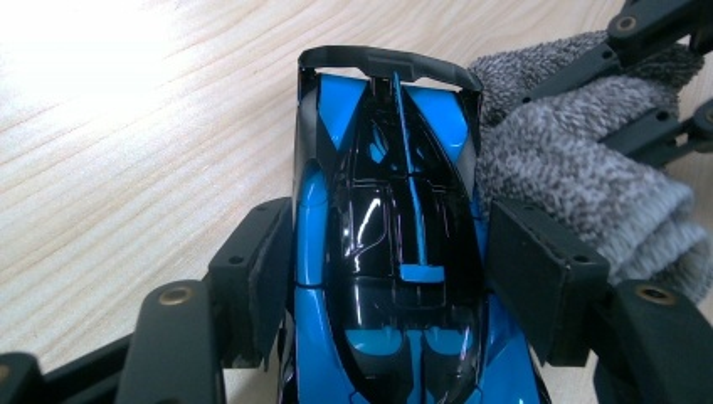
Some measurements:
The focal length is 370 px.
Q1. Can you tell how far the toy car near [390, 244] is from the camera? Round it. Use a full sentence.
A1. The depth at the toy car near [390, 244] is 10 centimetres.

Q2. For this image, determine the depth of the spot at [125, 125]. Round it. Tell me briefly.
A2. The spot at [125, 125] sits 14 centimetres from the camera.

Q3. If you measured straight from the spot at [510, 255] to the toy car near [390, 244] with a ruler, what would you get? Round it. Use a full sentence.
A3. The actual distance between the spot at [510, 255] and the toy car near [390, 244] is close to 3 centimetres.

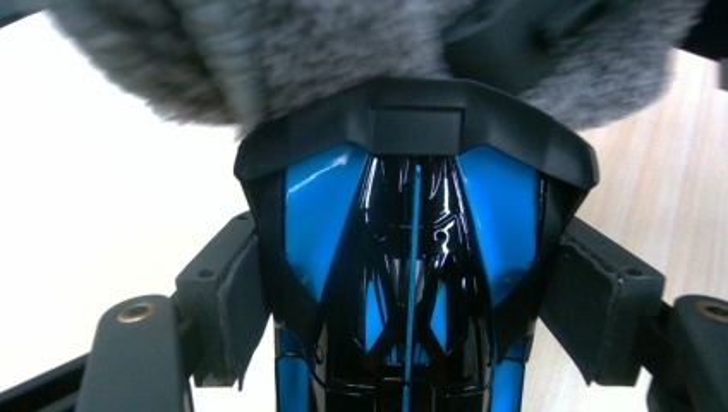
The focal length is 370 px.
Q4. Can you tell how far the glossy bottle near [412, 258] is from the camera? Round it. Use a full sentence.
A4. The depth at the glossy bottle near [412, 258] is 8 centimetres.

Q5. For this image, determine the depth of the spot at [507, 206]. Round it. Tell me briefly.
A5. The spot at [507, 206] sits 7 centimetres from the camera.

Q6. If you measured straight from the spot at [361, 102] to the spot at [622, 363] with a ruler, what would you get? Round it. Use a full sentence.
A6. The actual distance between the spot at [361, 102] and the spot at [622, 363] is close to 6 centimetres.

